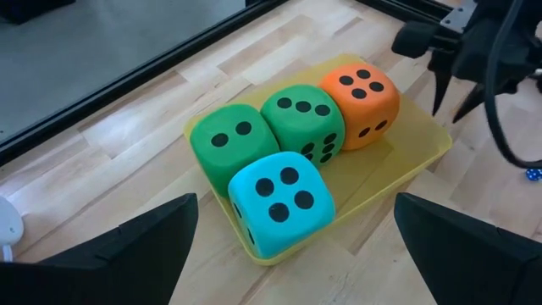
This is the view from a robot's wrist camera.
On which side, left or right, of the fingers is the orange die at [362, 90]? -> right
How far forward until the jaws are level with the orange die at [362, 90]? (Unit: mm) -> 226 mm
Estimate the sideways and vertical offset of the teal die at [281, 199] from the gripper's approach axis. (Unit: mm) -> left 4 mm and down 62 mm
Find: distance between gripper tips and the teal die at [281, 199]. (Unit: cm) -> 12.9 cm
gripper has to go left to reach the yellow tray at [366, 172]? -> no
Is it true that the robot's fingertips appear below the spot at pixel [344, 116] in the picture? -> yes
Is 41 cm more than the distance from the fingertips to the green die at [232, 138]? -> yes
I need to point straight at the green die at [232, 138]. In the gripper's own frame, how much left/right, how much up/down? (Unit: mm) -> left 52 mm and down 24 mm
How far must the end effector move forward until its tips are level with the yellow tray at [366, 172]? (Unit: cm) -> 22.6 cm
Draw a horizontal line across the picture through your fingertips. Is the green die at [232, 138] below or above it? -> above
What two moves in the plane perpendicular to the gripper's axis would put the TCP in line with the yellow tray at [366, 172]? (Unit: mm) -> right 108 mm and down 85 mm
